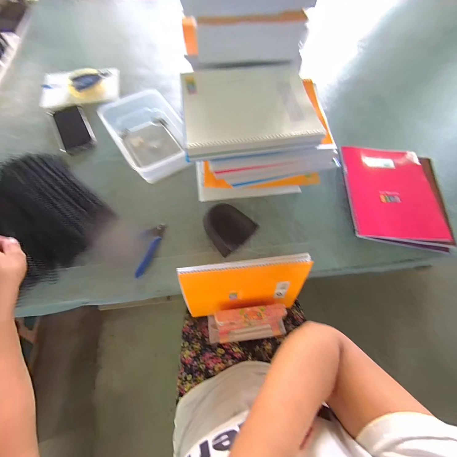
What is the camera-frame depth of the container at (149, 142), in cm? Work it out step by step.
Edges: (126, 96), (173, 174)
True size parallel to the image plane ≈ 22.7 cm
Apparent size = sqrt((173 - 126)^2 + (174 - 96)^2) = 91 px
Focal length ≈ 200 px
Depth = focal length * true size / apparent size = 200 * 22.7 / 91 = 49.9 cm
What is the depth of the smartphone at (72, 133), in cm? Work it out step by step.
Edges: (65, 107), (80, 151)
True size parallel to the image plane ≈ 12.5 cm
Apparent size = sqrt((80 - 65)^2 + (151 - 107)^2) = 46 px
Depth = focal length * true size / apparent size = 200 * 12.5 / 46 = 54.3 cm
